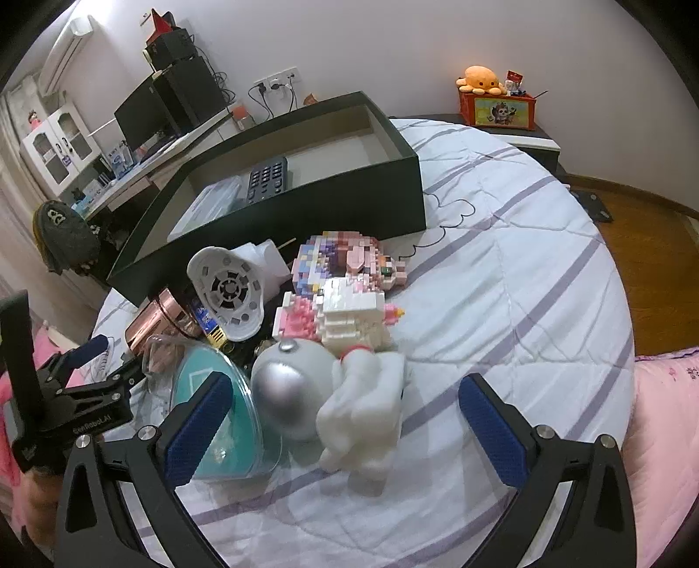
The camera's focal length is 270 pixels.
If I'm looking through this camera, how far away is the point at <278, 411>, in inches? Write numbers in words.
Four inches
Locate a white figurine with one point.
<367, 415>
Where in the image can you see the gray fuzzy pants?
No gray fuzzy pants visible
Locate a silver ball with one point.
<288, 393>
Of the striped white quilt located at <503, 284> and the point at <438, 265>, which sits deeper in the scene?
The point at <438, 265>
Is the point at <197, 331> at a shallower depth than the orange toy box?
Yes
